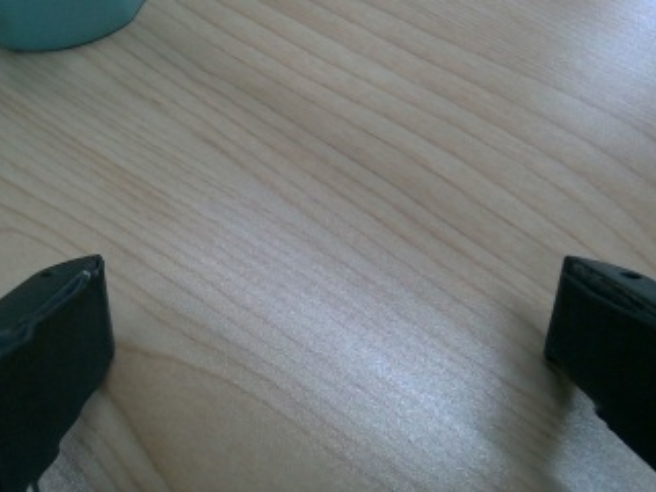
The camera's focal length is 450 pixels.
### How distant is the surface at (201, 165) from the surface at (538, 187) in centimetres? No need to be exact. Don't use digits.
nine centimetres

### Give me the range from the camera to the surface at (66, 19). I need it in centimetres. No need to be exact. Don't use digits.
twelve centimetres

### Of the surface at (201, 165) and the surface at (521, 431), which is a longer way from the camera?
the surface at (201, 165)

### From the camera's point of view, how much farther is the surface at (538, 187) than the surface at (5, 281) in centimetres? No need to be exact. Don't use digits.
two centimetres

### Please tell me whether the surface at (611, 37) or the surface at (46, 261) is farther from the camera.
the surface at (611, 37)

